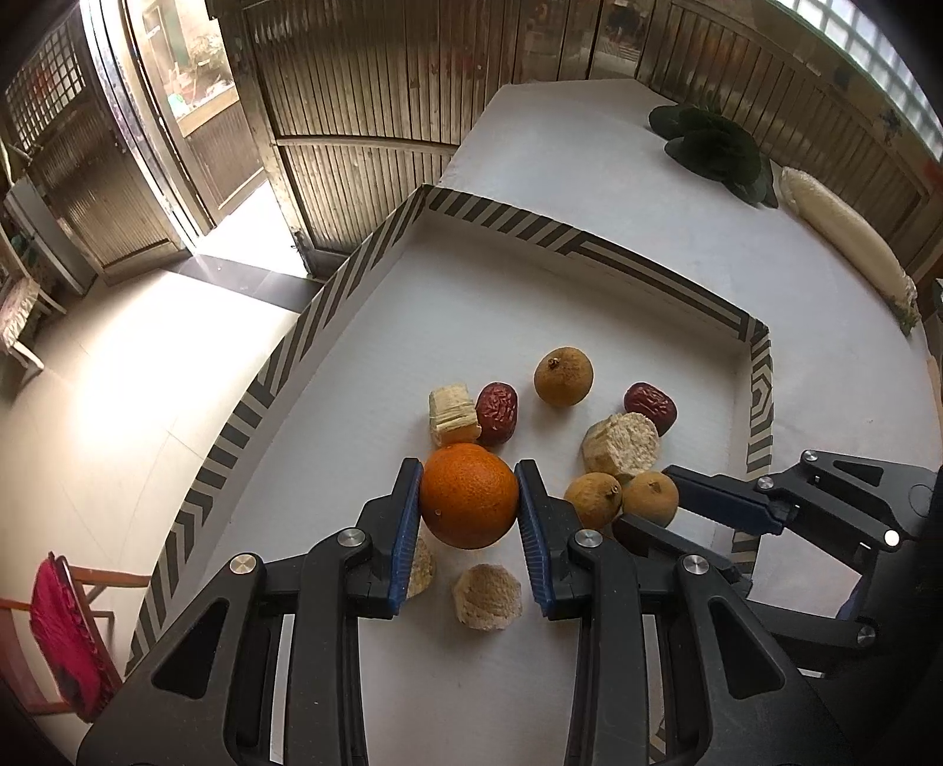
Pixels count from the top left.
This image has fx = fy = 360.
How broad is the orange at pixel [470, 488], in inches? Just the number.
1.1
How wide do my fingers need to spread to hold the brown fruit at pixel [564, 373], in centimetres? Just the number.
2.7
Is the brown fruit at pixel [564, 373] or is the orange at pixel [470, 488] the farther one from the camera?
brown fruit
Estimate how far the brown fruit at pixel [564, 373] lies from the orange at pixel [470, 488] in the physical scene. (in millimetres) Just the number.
73
